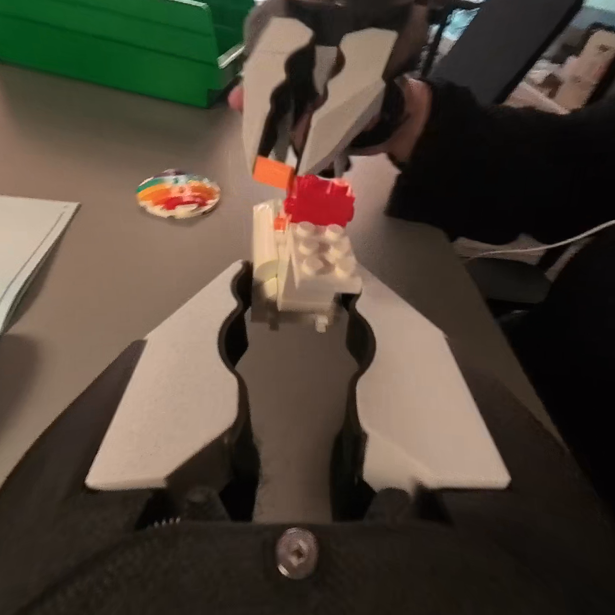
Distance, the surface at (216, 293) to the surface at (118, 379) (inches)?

About 1.5 in.

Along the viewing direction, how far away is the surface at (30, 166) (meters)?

About 0.294 m.

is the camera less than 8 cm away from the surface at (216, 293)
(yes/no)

No.

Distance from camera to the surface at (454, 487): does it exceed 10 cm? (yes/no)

No.

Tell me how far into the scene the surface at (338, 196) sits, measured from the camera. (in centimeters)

About 9.9 cm.

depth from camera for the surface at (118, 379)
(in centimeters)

About 8.1 cm.

